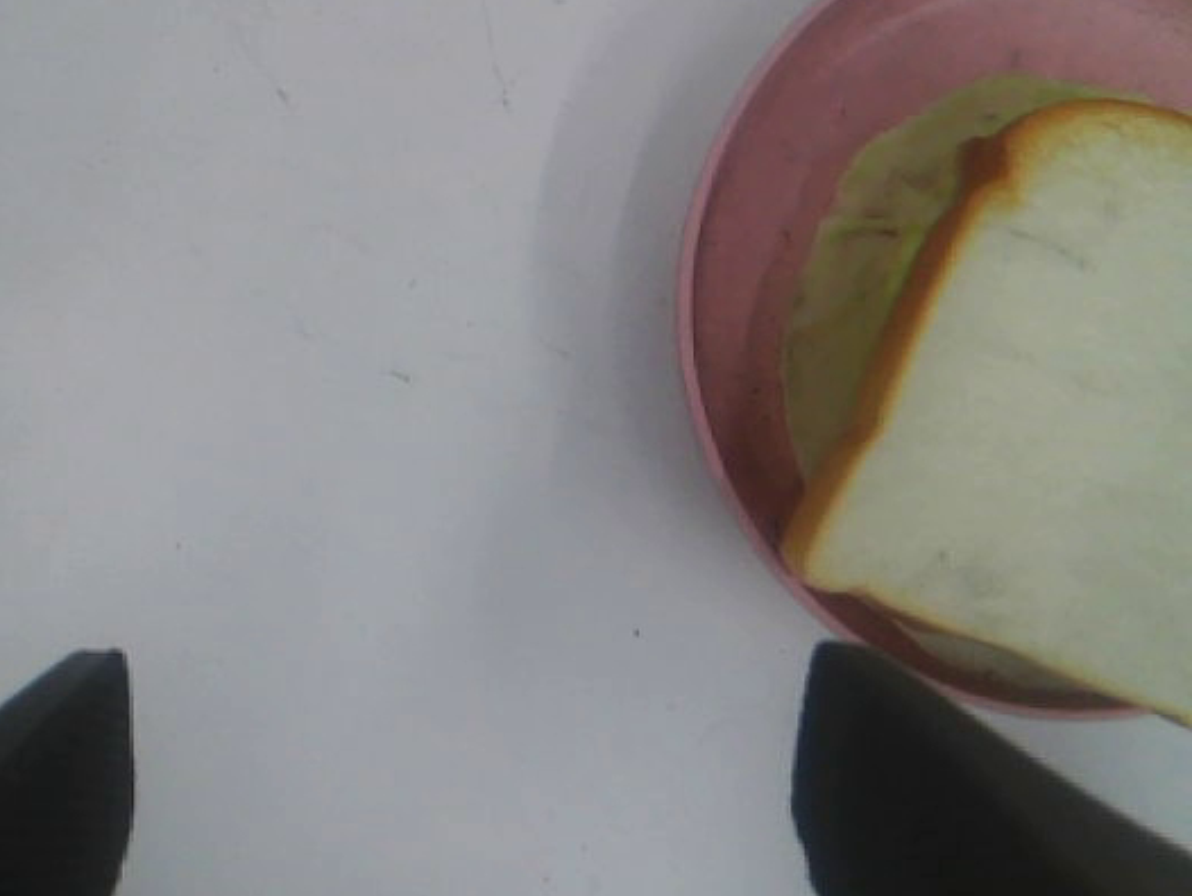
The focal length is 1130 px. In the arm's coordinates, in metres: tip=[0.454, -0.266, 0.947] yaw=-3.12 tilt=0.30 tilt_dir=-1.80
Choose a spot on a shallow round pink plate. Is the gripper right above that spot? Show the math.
Shallow round pink plate: pixel (948, 12)
Spot straight below the gripper: (396, 498)
Error right in the image ≈ 0.148 m
Error up in the image ≈ 0.134 m
Image right, in the arm's axes = (cos(yaw), sin(yaw)) = (cos(-3.12), sin(-3.12)) = (-1.000, -0.022)
Image up, in the arm's axes = (-sin(yaw), cos(yaw)) = (0.022, -1.000)
Move = error right × image right + error up × image up = 0.148 × (-1.000, -0.022) + 0.134 × (0.022, -1.000) = (-0.145, -0.137) m
Goal = tip + move = (0.454, -0.266) + (-0.145, -0.137) = (0.309, -0.403) m
Distance to move = √((-0.145)² + (-0.137)²) = 0.199 m
Lined up (within 0.02 m)? 0.199 ≥ 0.02, so no
